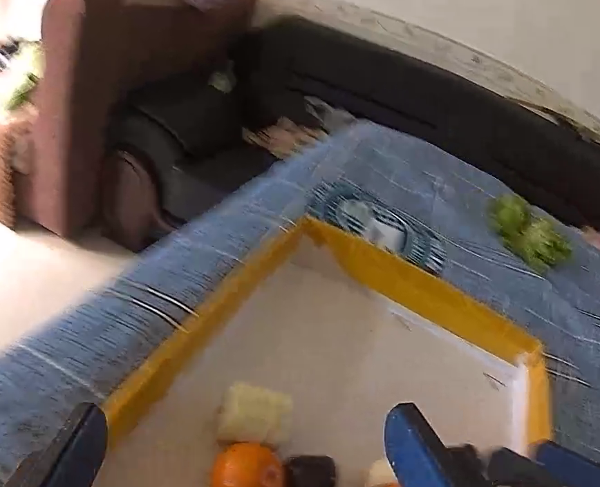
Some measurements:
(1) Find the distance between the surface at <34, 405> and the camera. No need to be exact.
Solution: About 7in.
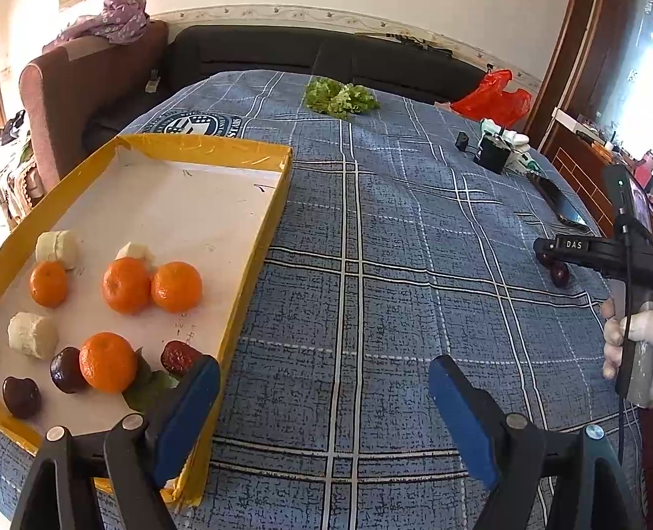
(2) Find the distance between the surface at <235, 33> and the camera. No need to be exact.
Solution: About 46in.
